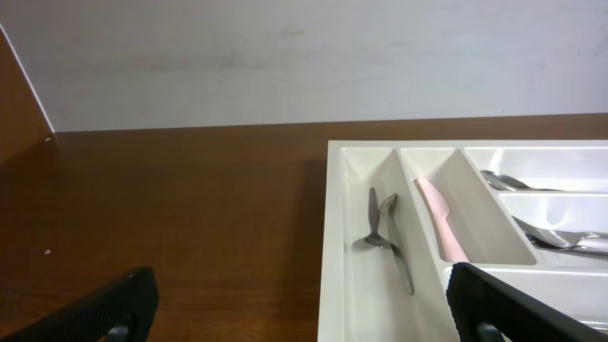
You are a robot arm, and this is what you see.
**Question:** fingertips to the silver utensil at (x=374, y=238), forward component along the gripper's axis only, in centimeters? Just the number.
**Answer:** 20.0

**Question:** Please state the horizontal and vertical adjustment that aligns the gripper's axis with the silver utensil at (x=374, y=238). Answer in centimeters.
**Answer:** right 7.6, down 14.2

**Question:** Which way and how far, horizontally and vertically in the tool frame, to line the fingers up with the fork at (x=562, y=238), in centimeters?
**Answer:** right 26.5, down 12.8

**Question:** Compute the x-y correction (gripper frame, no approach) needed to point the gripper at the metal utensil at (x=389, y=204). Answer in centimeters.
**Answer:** right 10.3, down 12.8

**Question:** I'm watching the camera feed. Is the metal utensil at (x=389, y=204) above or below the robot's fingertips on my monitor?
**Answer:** above

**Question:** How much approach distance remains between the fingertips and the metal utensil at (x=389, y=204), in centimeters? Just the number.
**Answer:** 24.8

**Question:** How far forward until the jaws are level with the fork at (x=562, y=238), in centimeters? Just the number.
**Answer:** 18.1

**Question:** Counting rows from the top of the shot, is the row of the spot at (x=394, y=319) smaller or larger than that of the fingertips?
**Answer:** larger

